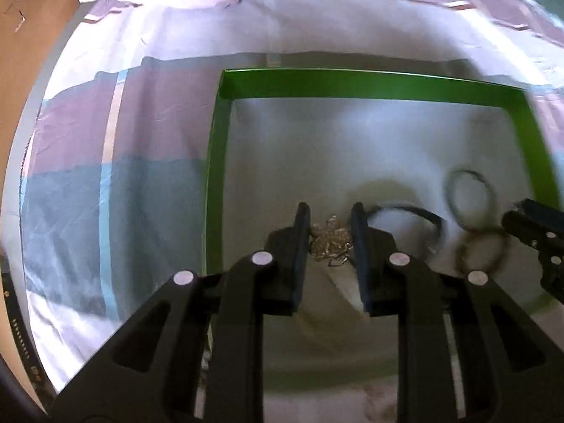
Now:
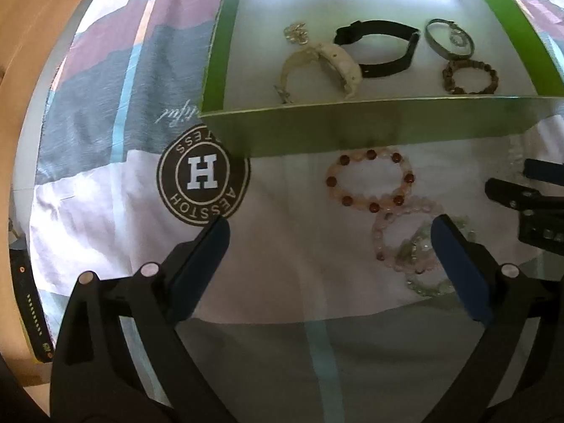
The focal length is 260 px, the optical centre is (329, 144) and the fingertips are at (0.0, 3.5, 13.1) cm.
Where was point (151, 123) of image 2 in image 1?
[143, 295]
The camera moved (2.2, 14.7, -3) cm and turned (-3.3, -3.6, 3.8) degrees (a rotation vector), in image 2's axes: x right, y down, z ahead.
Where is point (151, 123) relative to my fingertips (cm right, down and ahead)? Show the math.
Match in image 1: (143, 295)
Lens distortion: too large to triangulate
Depth by eye ≈ 19.1 cm
Right of the camera ≈ -15.8 cm
Down from the camera ≈ -1.9 cm
Offset = (right, down, depth) − fingertips = (-15.8, -1.9, 19.1) − (0.0, 3.5, 13.1) = (-15.8, -5.4, 6.0) cm
Between the fingers? no
